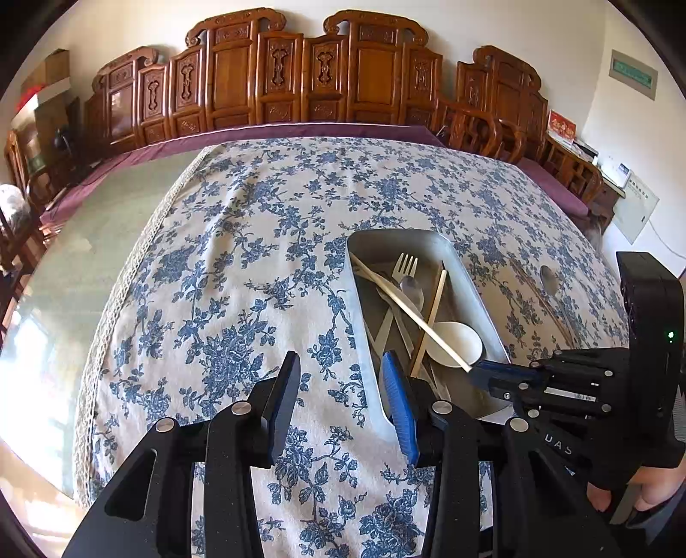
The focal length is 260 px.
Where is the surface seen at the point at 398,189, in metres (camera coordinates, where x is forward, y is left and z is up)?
(0.450, -0.103, 0.187)

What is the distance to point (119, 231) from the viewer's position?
0.344m

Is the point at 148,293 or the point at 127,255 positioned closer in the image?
the point at 148,293

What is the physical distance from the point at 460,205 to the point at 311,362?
395 mm

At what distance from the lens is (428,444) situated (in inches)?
2.59

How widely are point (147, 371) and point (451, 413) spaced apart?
10.84 inches

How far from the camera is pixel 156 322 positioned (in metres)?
0.245

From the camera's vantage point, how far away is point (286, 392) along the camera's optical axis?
0.096 m

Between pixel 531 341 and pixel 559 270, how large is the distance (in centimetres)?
21.2

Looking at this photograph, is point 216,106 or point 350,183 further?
point 216,106

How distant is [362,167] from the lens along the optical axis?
0.499 meters

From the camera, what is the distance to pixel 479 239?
1.244ft

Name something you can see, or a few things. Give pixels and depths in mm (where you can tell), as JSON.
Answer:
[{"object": "metal tray", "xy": [358, 318]}, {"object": "pale chopstick", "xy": [407, 311], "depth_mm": 256}]

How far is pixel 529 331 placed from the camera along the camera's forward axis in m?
0.274

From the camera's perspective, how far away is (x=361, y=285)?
0.967 ft

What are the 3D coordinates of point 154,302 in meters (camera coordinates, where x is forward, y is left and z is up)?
(0.260, 0.227, -0.012)

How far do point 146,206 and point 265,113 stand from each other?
0.950 meters
